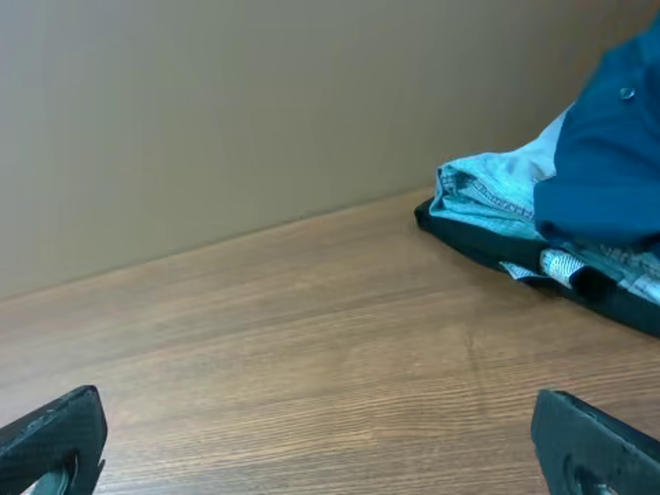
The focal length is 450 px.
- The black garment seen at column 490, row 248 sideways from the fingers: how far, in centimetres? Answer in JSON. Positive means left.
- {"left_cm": -13.8}
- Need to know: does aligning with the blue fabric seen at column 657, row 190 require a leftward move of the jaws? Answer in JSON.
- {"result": false}
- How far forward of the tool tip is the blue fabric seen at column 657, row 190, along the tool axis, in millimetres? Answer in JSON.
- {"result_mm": 178}
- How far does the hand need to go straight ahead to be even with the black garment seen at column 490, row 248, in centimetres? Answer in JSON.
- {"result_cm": 28.1}
